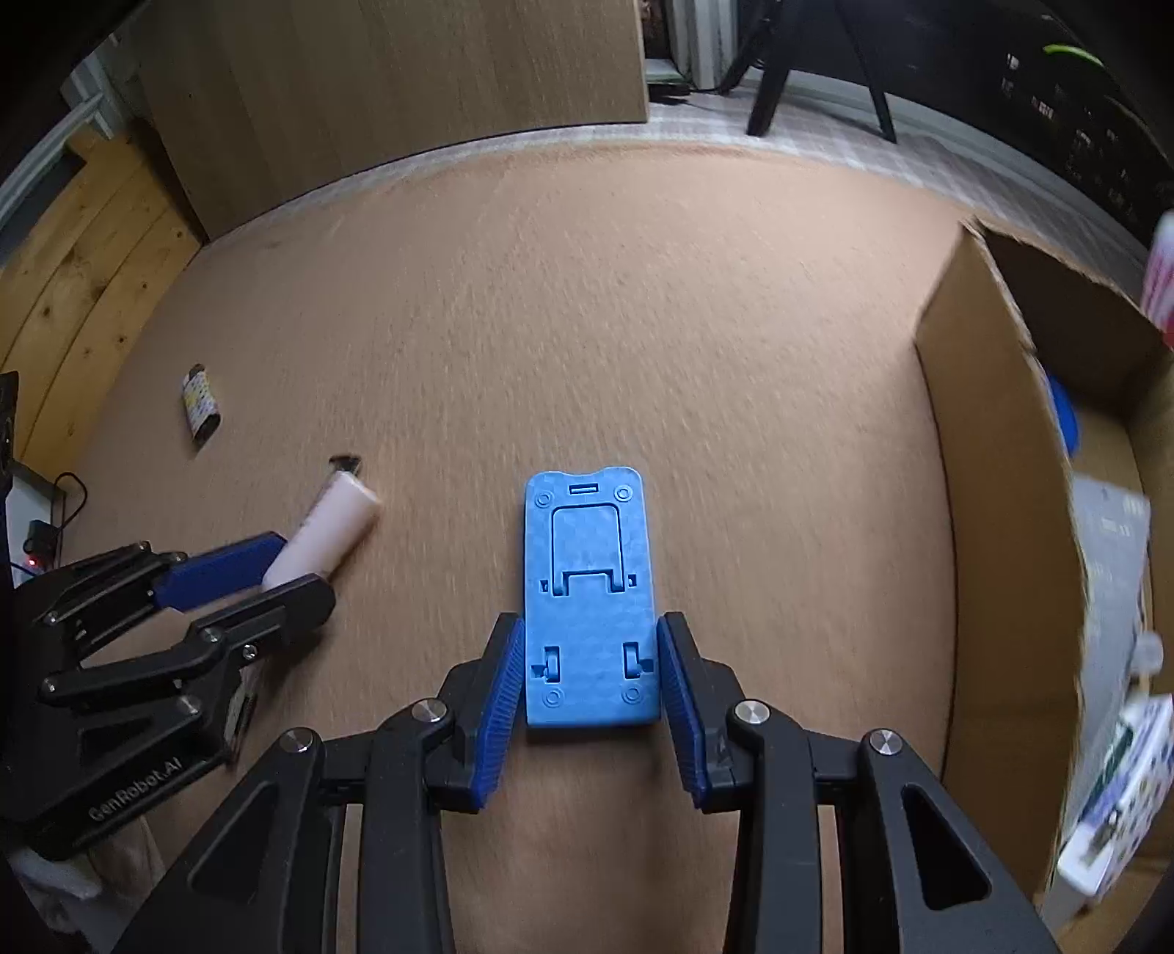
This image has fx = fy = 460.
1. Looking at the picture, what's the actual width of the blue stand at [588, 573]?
approx. 3.6 centimeters
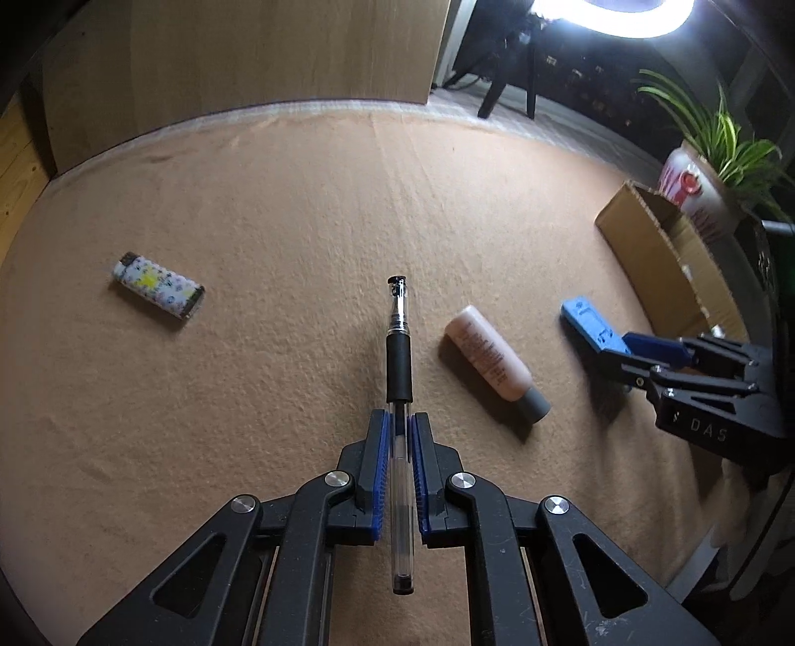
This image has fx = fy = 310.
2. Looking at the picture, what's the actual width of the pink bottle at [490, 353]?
approx. 2.1 centimeters
